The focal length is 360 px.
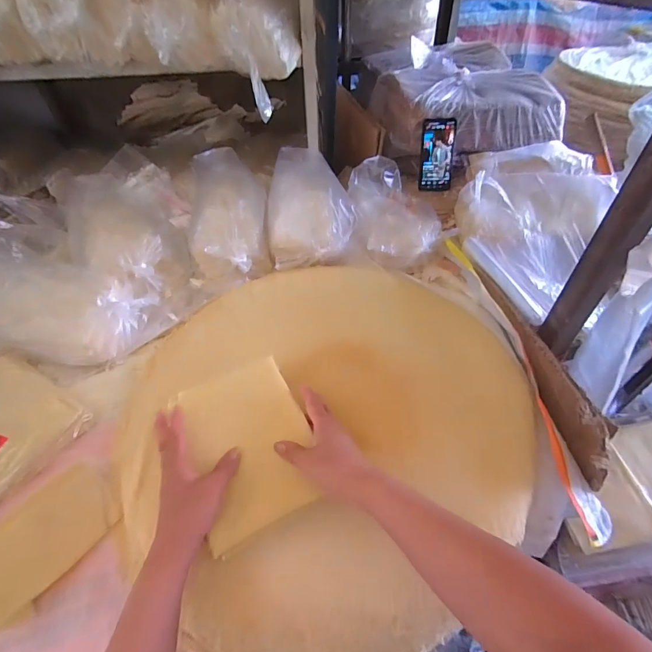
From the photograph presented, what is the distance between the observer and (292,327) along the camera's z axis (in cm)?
62.7

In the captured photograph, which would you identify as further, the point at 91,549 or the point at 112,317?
the point at 112,317

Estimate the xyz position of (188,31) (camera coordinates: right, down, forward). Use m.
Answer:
(-0.236, -0.507, 0.609)

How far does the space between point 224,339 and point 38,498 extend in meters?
0.299

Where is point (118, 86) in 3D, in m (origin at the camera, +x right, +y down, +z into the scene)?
(-0.626, -0.728, 1.081)

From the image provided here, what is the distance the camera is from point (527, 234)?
2.282 ft

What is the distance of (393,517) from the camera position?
34.7 cm

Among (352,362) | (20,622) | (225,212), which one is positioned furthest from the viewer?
(225,212)

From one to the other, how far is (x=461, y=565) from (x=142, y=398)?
0.456 meters

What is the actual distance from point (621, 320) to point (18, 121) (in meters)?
1.452

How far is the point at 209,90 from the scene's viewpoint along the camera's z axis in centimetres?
114.3

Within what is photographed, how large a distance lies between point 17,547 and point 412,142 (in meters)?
0.989

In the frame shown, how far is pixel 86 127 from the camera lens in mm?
1111

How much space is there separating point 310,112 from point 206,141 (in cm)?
42.3

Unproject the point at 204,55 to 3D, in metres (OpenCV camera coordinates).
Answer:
(-0.220, -0.494, 0.647)

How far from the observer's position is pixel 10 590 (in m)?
0.402

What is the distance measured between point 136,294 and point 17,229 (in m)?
0.274

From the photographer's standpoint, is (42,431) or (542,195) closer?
(42,431)

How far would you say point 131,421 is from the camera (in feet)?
1.703

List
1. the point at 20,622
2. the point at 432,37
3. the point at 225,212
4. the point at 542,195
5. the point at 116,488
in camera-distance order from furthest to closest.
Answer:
the point at 432,37
the point at 542,195
the point at 225,212
the point at 116,488
the point at 20,622

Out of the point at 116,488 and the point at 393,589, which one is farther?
the point at 116,488

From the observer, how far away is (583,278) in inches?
19.23

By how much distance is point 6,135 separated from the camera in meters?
0.973
